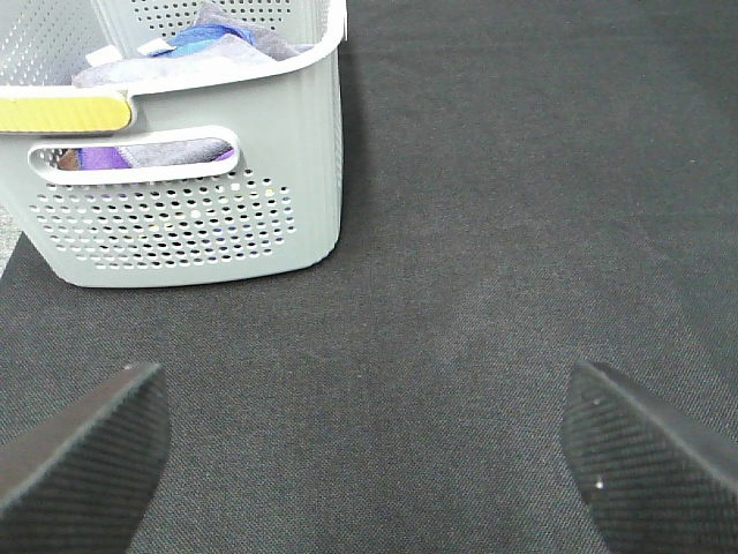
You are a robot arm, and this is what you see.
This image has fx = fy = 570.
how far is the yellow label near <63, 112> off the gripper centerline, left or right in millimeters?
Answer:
Left: 151 mm
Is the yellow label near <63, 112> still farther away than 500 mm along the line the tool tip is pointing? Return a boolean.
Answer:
False
